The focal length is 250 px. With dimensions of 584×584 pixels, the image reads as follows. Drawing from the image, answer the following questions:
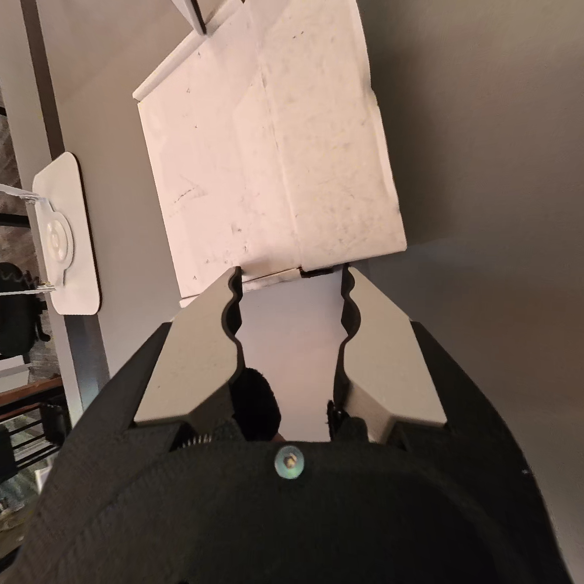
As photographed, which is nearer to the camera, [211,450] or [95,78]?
[211,450]

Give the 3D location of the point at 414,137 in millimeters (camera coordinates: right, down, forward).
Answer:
(72, -90, 144)

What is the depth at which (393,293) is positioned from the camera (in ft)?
0.53

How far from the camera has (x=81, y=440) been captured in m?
0.06

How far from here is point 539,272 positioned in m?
0.12

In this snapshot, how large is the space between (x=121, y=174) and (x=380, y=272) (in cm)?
31.3

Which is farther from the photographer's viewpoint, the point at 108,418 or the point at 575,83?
the point at 575,83

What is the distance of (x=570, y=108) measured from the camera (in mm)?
113

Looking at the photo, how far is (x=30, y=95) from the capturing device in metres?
0.38

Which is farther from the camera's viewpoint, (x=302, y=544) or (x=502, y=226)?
(x=502, y=226)

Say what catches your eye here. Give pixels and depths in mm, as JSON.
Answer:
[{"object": "white mailer box", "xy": [268, 151], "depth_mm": 132}, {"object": "white rounded plate", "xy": [67, 234], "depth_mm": 354}]

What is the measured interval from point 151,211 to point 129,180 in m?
0.05

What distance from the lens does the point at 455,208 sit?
0.454 feet

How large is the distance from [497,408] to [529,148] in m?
0.14

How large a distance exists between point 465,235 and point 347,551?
0.15 metres

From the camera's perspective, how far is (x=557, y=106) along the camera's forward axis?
11.5 centimetres

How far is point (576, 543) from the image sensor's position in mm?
130

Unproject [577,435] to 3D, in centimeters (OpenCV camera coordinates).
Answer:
(14.5, 7.3, 12.5)
